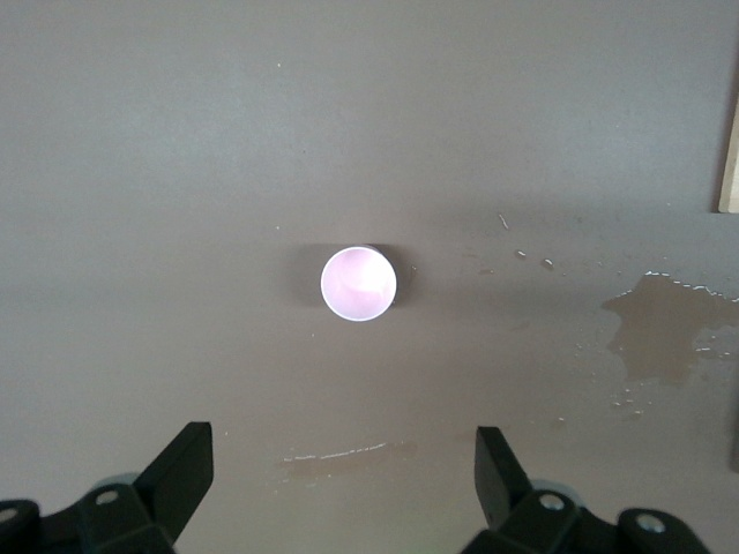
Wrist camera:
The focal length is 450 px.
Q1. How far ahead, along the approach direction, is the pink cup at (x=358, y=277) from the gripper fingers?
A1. roughly 37 cm

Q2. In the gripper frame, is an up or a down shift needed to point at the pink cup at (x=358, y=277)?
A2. up

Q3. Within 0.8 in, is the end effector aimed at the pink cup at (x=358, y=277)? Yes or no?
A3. no

